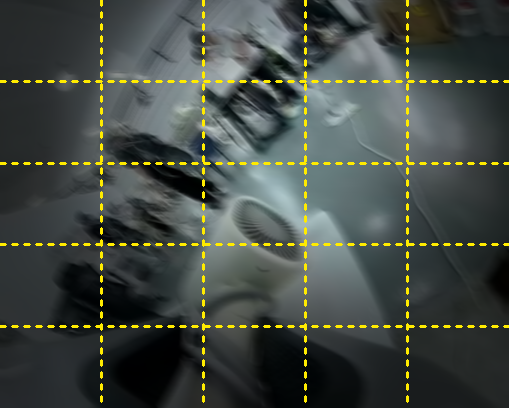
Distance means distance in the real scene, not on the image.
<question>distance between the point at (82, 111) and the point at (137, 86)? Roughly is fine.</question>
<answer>8 feet</answer>
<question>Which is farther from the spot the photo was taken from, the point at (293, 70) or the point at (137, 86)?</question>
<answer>The point at (137, 86)</answer>
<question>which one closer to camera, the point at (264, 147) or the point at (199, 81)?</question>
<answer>The point at (264, 147)</answer>
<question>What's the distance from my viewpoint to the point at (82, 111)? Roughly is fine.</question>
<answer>14 feet</answer>
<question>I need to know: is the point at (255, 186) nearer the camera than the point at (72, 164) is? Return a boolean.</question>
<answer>True</answer>
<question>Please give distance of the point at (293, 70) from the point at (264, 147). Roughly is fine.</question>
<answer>9 feet</answer>
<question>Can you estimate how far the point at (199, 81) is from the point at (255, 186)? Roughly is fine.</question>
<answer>17 feet</answer>
